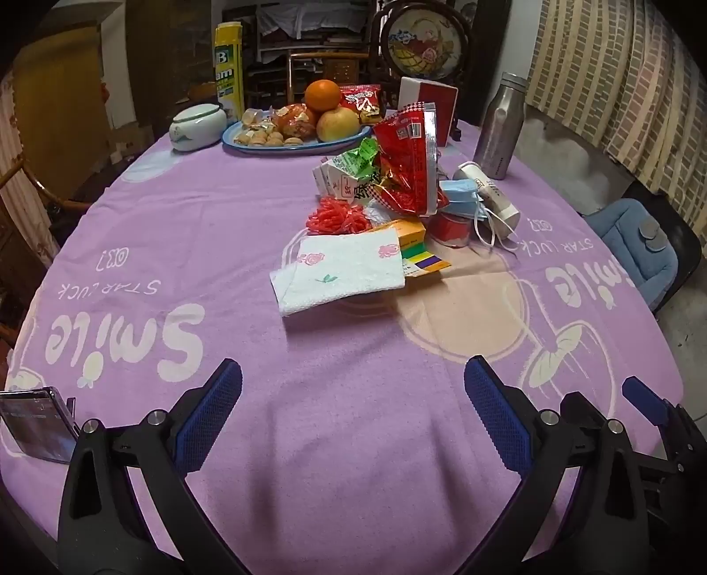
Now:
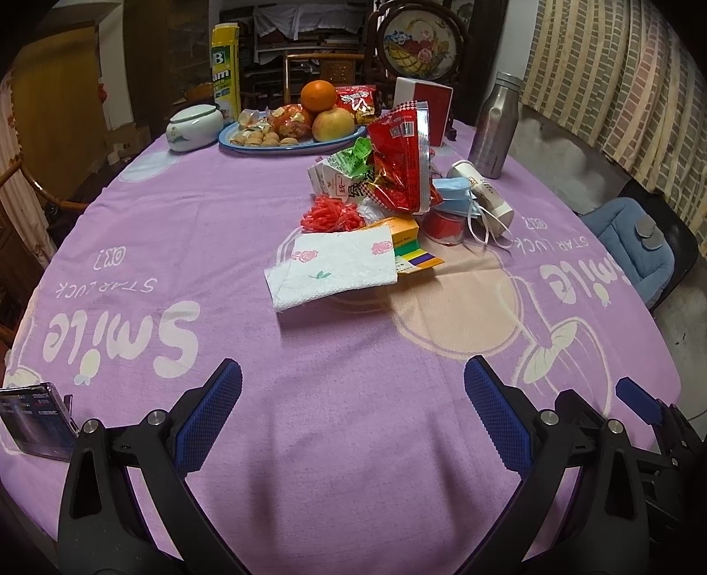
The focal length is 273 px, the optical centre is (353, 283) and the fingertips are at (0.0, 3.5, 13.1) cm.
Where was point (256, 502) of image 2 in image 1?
[260, 507]
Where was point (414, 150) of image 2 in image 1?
[421, 152]
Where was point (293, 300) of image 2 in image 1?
[300, 304]
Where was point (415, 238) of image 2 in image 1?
[421, 240]
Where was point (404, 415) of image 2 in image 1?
[411, 420]
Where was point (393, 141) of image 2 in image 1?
[399, 142]
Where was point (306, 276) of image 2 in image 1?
[312, 279]
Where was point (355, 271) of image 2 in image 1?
[361, 275]
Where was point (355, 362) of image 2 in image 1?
[362, 366]
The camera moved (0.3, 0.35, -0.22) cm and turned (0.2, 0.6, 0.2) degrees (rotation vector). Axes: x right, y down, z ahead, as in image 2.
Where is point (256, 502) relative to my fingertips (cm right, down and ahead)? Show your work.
Same point in image 1: (260, 507)
Lens distortion: too large to triangulate
Depth ≈ 12.2 cm
Right of the camera ≈ -6.1 cm
Down from the camera ≈ 13.7 cm
From the fingertips = (right, down, depth) − fingertips = (-6.1, 13.7, 12.2) − (0.0, 3.5, 13.1) = (-6.1, 10.2, -0.9) cm
Between the fingers? no
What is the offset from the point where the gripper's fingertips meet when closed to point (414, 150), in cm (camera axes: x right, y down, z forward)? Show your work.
Same point in image 1: (421, 152)
Lens distortion: too large to triangulate
Depth ≈ 21.8 cm
Right of the camera ≈ 5.4 cm
Down from the camera ≈ -11.9 cm
From the fingertips = (right, down, depth) − fingertips = (5.4, -11.9, 21.8) − (0.0, 3.5, 13.1) = (5.4, -15.4, 8.7) cm
Between the fingers? no
